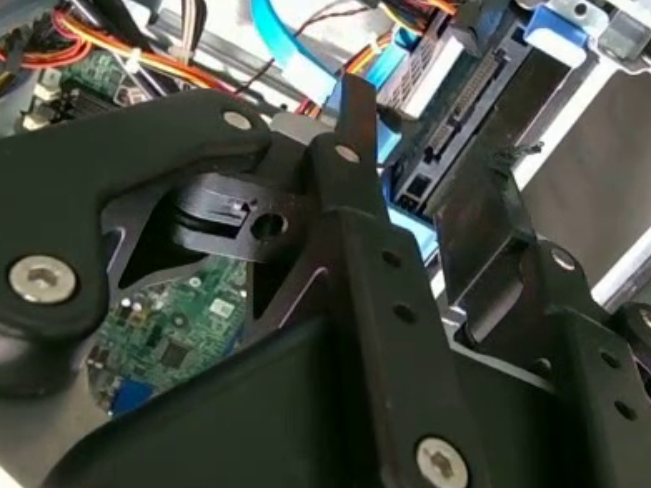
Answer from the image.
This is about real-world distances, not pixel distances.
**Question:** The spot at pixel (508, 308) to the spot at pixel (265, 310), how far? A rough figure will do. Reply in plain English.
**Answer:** ~47 millimeters

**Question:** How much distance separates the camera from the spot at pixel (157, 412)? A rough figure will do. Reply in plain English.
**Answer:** That's 66 millimeters.

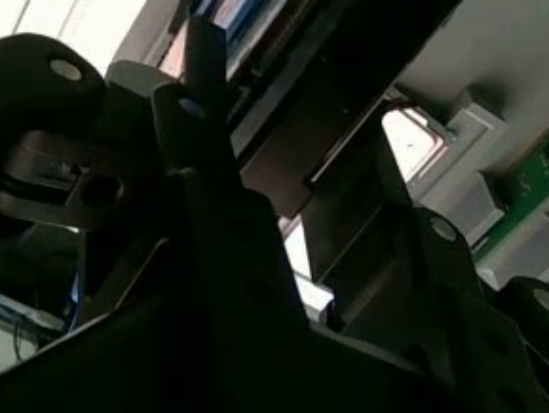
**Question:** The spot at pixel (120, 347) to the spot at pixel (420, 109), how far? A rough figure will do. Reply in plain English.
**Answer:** ~225 millimeters

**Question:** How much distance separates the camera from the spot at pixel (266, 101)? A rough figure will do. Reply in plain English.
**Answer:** That's 137 millimeters.

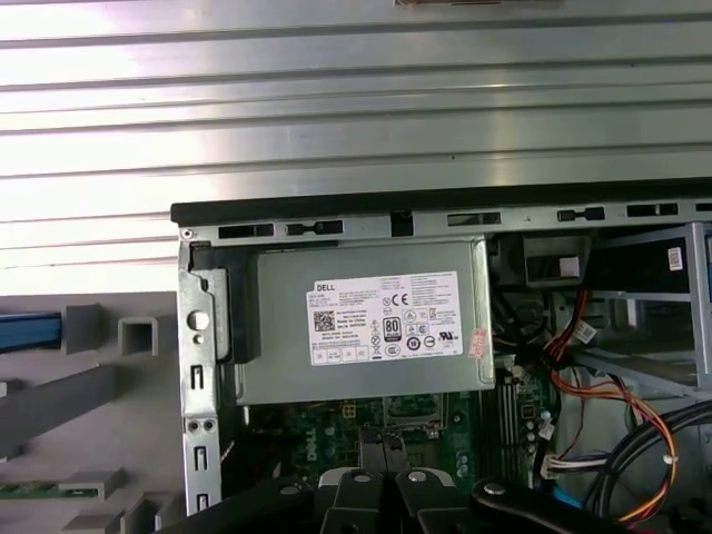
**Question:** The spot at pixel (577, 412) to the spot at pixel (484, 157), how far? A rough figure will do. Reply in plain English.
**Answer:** ~227 millimeters

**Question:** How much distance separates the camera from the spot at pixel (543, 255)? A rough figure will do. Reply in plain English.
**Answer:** That's 229 millimeters.

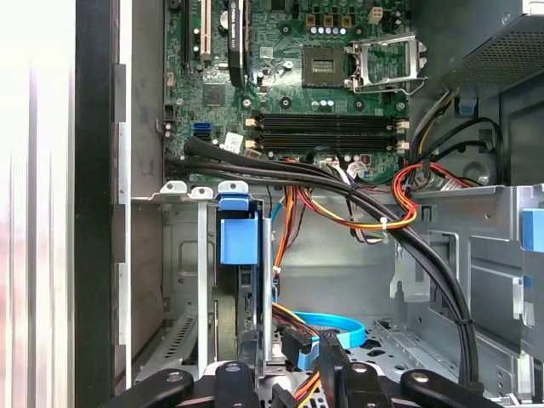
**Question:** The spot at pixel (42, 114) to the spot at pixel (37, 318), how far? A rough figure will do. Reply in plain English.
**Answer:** ~209 millimeters

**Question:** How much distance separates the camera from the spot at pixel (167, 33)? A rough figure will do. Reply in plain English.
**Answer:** That's 331 millimeters.

